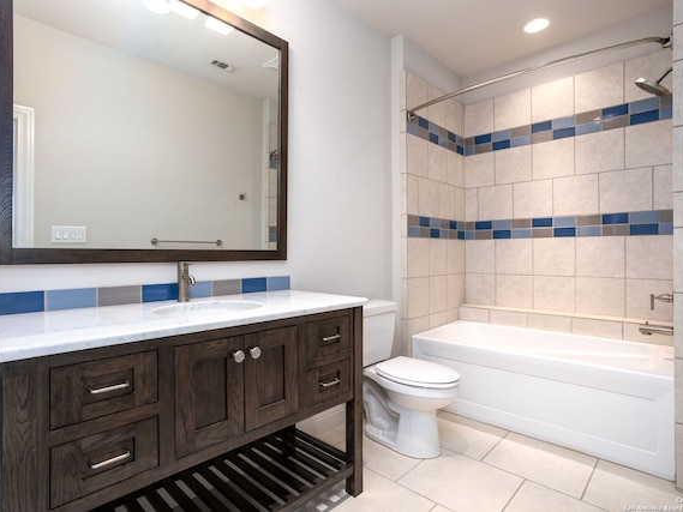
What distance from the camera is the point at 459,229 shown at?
129 inches

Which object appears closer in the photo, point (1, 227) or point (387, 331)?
point (1, 227)

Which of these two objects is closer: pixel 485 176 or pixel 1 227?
pixel 1 227

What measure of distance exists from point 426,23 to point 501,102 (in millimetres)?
1039

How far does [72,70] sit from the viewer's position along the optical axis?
134 centimetres

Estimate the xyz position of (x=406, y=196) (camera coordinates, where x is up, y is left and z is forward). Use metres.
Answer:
(0.42, -0.45, 2.62)

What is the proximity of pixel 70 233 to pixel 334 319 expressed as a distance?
3.32 feet

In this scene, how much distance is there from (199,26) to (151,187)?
772mm

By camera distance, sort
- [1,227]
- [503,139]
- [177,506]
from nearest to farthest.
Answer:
[1,227] → [177,506] → [503,139]

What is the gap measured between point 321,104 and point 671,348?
8.33 feet

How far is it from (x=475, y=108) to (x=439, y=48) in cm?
69

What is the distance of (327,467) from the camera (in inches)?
65.4

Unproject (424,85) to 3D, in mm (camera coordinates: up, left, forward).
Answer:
(1279, -623, 2819)

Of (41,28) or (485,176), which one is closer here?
(41,28)

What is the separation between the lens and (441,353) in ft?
8.31

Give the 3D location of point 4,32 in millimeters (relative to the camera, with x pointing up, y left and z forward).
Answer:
(712, 1074, 1200)

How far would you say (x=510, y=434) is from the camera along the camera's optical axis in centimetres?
223

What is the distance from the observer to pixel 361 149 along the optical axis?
2.46 metres

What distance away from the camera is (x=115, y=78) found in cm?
145

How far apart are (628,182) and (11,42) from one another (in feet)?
10.9

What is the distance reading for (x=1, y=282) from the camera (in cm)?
120

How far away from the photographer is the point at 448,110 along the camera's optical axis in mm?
3117

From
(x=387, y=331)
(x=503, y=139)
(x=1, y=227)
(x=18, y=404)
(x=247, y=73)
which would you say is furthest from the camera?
(x=503, y=139)
